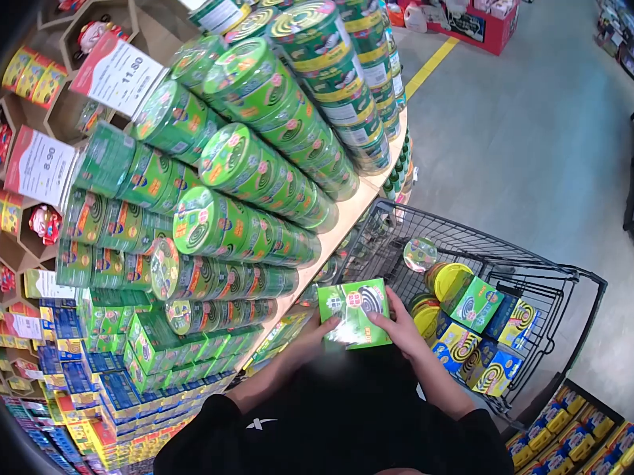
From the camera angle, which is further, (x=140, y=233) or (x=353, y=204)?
(x=353, y=204)

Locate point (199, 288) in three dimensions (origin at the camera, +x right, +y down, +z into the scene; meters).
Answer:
(-0.256, 0.109, 0.477)

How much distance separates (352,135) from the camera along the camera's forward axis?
0.625 m

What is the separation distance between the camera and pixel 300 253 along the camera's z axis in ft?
2.411

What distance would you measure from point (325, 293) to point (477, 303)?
0.428 meters

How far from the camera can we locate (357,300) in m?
0.453

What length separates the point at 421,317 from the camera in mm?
666

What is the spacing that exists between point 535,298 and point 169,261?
1003 mm

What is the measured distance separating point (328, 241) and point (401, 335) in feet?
1.640

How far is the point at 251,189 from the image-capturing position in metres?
0.462

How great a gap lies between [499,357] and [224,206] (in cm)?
75.2

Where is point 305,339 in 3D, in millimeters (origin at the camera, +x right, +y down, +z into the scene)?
(-24, 197, 442)

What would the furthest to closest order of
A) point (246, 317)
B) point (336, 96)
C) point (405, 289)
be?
point (405, 289) → point (246, 317) → point (336, 96)

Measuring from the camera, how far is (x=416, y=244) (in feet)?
2.904

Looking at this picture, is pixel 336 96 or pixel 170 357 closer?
pixel 336 96

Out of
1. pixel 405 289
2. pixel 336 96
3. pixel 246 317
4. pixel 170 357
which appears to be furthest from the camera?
pixel 405 289

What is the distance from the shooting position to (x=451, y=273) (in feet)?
2.152

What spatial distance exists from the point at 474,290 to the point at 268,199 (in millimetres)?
574

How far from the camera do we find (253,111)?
369mm

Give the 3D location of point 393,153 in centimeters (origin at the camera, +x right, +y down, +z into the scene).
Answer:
(26.9, -30.0, 79.9)

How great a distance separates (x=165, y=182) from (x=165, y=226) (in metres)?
0.144

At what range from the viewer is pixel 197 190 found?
438mm
